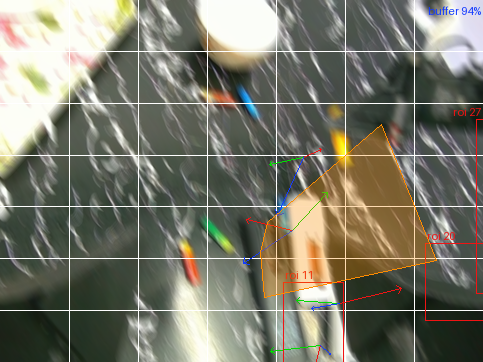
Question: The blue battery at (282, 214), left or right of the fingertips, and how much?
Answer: 5.6 centimetres to the right

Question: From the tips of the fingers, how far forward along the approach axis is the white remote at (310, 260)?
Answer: 10.2 centimetres

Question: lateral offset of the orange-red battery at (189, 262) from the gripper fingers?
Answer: 5.1 centimetres to the left

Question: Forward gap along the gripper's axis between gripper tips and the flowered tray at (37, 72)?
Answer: 24.8 centimetres

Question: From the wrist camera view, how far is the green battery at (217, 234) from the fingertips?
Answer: 21.0 centimetres

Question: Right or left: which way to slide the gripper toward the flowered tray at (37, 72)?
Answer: left

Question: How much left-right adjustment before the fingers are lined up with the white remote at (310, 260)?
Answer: 8.8 centimetres to the right

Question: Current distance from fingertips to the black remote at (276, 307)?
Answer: 22.7 centimetres

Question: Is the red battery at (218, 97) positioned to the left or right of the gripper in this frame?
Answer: left

